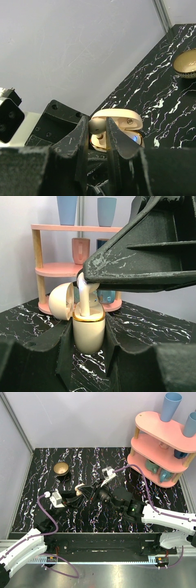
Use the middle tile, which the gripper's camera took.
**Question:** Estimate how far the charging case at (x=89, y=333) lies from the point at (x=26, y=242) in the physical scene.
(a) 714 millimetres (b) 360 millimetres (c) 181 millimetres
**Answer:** (a)

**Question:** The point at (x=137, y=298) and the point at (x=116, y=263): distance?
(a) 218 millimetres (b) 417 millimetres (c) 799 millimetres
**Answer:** (c)

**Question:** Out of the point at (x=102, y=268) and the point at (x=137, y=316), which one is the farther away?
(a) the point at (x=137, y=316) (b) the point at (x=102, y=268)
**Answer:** (a)

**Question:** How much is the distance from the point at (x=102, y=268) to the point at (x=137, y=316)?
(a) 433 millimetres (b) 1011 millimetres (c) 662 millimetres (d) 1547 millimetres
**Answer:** (c)

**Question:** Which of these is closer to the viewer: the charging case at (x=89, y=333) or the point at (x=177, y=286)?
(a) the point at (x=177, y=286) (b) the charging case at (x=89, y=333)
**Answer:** (b)

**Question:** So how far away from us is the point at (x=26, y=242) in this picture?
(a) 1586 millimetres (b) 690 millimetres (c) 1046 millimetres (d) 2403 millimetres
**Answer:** (b)

